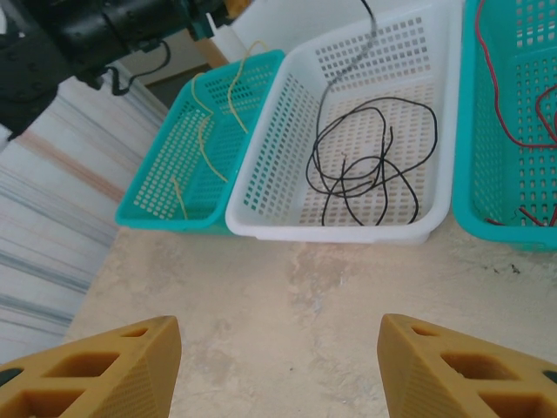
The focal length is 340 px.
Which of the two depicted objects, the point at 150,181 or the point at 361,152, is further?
the point at 150,181

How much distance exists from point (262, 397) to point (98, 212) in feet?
2.005

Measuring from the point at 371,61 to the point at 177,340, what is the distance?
1.773ft

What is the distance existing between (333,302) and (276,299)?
0.085 m

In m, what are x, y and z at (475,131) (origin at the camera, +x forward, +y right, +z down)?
(0.325, 0.190, -0.072)

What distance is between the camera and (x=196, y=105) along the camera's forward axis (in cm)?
73.4

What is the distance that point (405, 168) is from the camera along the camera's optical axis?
0.455 m

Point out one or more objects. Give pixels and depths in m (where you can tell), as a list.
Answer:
- white basket [339,228]: 0.343 m
- yellow cable [200,137]
- black cable [381,158]
- table [286,297]: 0.459 m

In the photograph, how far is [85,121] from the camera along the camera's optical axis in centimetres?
78.5

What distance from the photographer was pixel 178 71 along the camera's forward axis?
323.4 centimetres

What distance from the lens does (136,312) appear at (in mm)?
607

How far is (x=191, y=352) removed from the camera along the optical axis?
1.634 feet

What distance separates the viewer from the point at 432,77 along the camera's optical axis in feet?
1.650

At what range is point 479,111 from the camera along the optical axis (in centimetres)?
34.6

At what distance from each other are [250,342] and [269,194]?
7.97 inches

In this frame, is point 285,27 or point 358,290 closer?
point 358,290

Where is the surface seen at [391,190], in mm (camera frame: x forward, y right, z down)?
(449, 151, -22)

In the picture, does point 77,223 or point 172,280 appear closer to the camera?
point 172,280
